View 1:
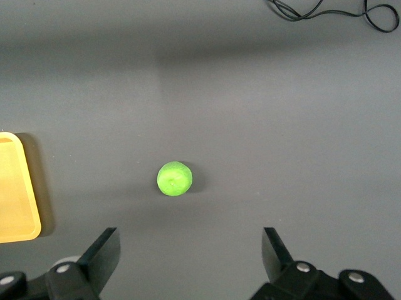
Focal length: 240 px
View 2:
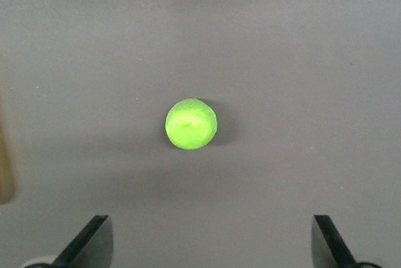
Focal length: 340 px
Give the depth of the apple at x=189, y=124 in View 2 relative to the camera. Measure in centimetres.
Approximately 47.8 cm
